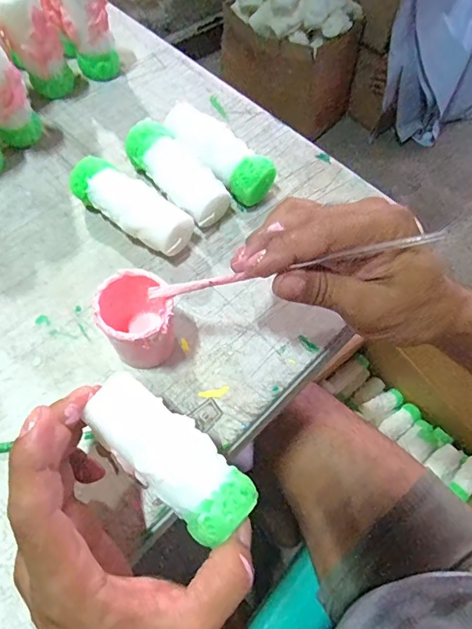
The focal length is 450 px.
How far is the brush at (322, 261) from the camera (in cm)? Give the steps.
Opposite edges: (149, 296), (444, 236)
Physical size parallel to the image plane ~ 17.9 cm
Size in the image = sqrt((444 - 149)**2 + (296 - 236)**2) = 301 px
Distance = focal length * physical size / size in the image = 450 * 17.9 / 301 = 26.8 cm
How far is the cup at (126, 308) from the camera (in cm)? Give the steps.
Opposite edges: (134, 268), (134, 368)
Physical size parallel to the image plane ~ 7.0 cm
Size in the image = 368 - 268 = 100 px
Distance = focal length * physical size / size in the image = 450 * 7.0 / 100 = 31.5 cm
